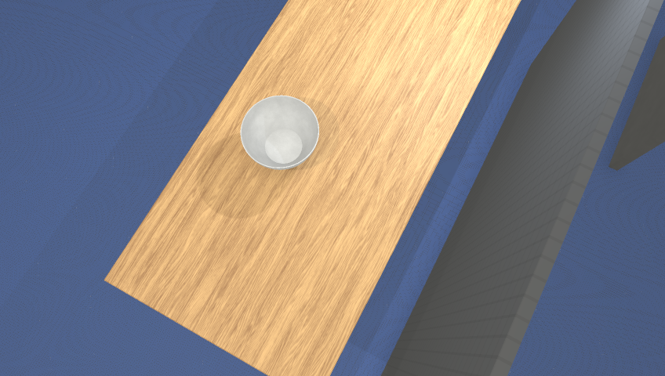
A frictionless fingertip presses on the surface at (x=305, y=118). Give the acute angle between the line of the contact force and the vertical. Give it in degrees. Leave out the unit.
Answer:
66
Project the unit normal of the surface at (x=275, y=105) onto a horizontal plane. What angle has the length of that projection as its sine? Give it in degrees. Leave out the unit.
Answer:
71
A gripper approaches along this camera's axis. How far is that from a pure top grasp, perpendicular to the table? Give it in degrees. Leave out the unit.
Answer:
17
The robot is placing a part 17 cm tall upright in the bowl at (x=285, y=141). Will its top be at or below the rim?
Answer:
No
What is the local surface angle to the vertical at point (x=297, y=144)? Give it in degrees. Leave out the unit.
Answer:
89
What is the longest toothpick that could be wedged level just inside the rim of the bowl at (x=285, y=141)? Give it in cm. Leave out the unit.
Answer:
17
